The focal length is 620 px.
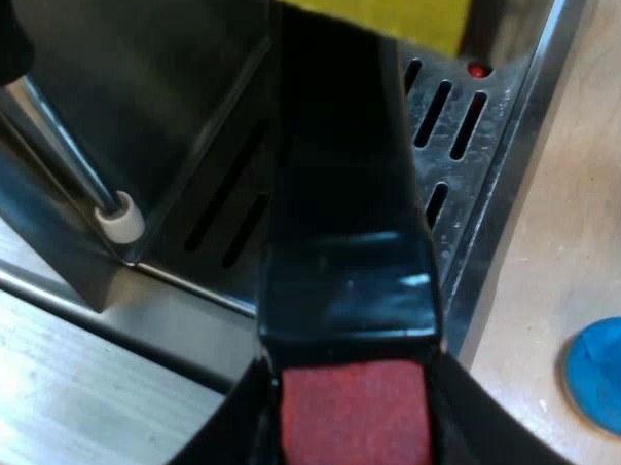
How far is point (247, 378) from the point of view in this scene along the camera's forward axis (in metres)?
0.099

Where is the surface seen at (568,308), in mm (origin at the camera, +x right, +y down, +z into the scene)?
(117, 35, 281)

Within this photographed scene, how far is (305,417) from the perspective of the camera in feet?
0.258

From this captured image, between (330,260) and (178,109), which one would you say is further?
(178,109)

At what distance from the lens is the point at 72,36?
0.549ft

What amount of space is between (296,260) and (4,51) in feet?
0.284

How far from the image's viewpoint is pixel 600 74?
34.2 cm

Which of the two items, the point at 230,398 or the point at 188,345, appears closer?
the point at 230,398

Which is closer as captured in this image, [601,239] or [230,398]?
[230,398]

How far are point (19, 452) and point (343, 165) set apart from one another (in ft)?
0.566

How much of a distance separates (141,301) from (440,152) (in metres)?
0.130

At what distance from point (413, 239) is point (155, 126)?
15.4 centimetres

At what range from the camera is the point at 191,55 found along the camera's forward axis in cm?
22.7

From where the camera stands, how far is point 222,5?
0.236 m

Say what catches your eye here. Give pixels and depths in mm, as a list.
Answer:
- blue tamper (609, 377): 246 mm
- handle (349, 244): 86 mm

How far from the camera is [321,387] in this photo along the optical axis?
0.261ft

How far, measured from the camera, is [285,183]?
9.2 centimetres

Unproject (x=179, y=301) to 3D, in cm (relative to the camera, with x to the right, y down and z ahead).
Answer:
(-4.7, 2.5, 22.6)
